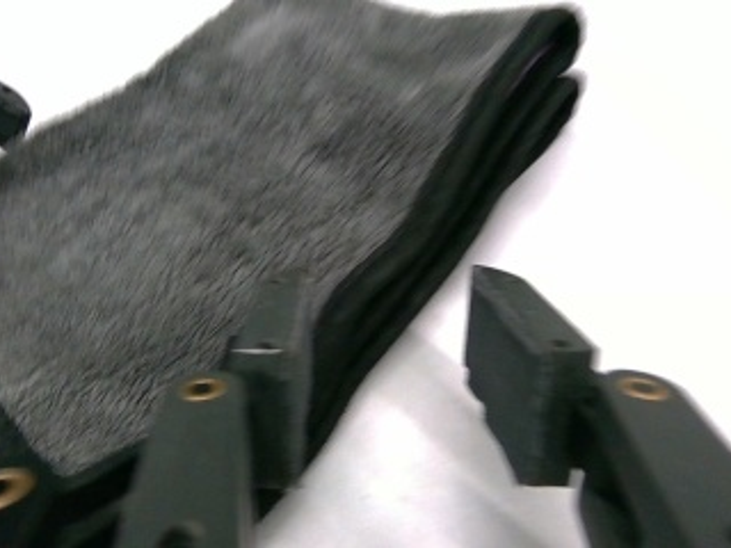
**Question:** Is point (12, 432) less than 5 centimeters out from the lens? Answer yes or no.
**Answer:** No

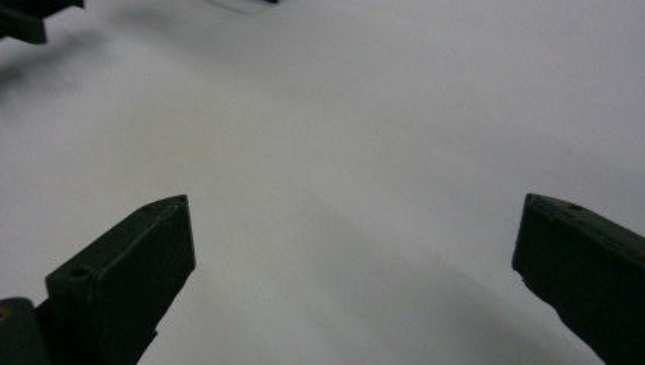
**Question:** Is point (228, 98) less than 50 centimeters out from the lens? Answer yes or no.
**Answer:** Yes

